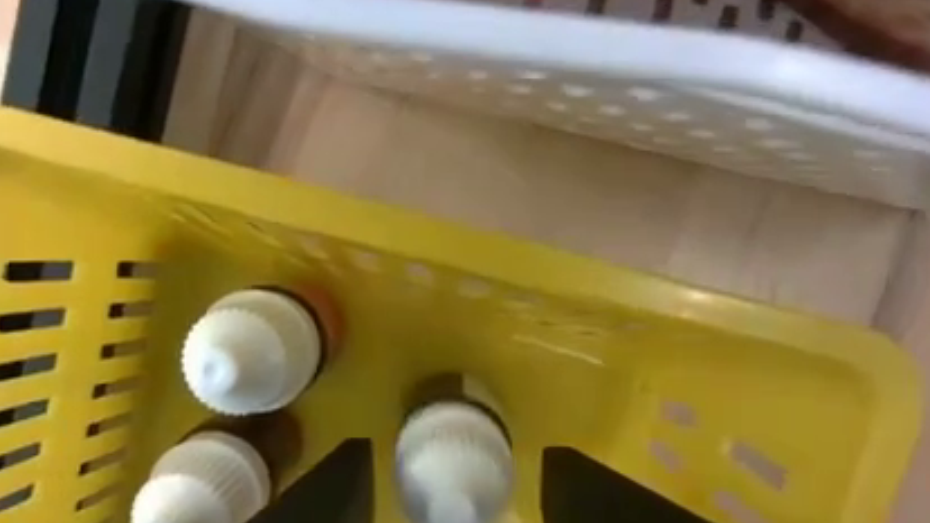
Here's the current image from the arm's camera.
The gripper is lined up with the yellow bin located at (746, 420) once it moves 4 centimeters to the right and 1 centimeter up.
